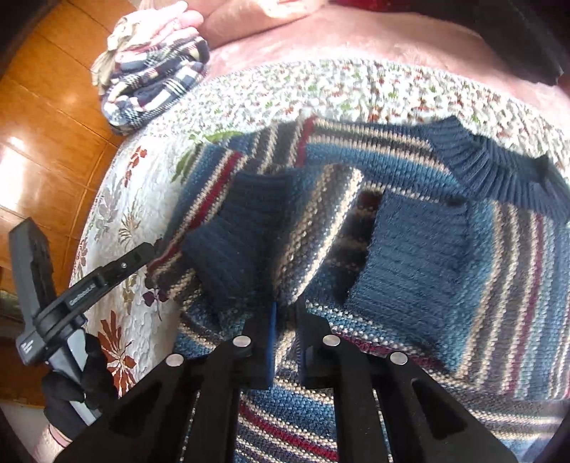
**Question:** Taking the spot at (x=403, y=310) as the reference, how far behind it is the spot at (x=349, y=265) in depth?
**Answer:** 2.2 centimeters

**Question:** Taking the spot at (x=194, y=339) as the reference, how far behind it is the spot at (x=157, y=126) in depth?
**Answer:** 20.7 centimeters

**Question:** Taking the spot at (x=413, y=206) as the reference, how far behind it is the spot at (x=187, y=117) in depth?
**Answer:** 19.7 centimeters

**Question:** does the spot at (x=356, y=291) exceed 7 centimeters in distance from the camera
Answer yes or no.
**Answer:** yes

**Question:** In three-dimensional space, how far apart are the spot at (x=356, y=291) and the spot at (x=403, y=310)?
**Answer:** 3.5 centimeters

